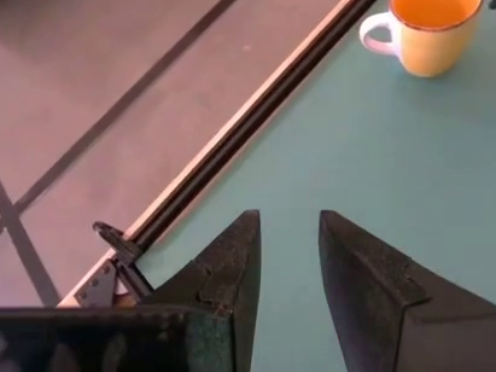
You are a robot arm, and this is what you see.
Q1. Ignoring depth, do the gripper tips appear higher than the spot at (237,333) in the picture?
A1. Yes

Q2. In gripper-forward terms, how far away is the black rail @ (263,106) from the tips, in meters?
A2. Around 0.401 m

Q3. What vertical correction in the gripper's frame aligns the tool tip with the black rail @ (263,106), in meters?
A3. Down by 0.054 m

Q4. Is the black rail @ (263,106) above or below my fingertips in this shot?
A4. Above

